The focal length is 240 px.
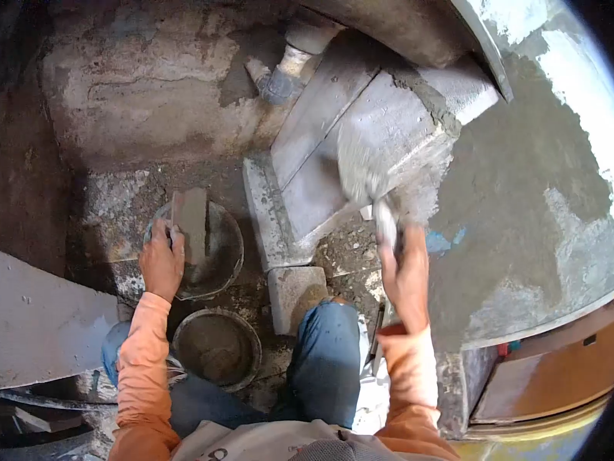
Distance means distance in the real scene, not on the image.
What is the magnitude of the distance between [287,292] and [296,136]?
0.504 m

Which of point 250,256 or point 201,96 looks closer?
point 201,96

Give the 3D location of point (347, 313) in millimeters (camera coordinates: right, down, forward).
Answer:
(104, 206, 562)

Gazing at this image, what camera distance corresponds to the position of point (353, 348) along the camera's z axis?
1.690ft

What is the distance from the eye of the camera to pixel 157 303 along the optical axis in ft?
1.028

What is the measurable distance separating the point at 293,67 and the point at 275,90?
5.9 cm

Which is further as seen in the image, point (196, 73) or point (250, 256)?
point (250, 256)

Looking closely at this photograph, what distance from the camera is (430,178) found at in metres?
1.138

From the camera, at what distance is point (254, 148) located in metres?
0.881

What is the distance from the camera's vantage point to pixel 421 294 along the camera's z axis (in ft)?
1.023

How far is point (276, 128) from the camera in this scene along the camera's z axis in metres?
0.808

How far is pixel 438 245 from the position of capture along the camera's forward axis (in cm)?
110.3

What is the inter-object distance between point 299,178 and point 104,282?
2.391 ft

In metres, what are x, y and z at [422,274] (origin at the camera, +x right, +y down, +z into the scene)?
(0.170, 0.062, 0.313)

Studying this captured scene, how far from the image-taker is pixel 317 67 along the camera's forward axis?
0.589 metres

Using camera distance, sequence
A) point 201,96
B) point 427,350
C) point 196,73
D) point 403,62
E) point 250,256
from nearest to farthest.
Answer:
1. point 427,350
2. point 403,62
3. point 196,73
4. point 201,96
5. point 250,256

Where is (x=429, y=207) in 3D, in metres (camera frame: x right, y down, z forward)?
(0.662, -0.125, 1.155)

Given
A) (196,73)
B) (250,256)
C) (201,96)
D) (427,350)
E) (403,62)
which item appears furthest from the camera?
(250,256)

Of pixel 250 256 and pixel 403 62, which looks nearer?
pixel 403 62

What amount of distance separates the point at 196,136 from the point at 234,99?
19.3 centimetres

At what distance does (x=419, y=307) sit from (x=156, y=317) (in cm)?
40.7

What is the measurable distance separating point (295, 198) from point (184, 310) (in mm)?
520

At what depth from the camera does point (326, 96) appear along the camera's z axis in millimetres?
574
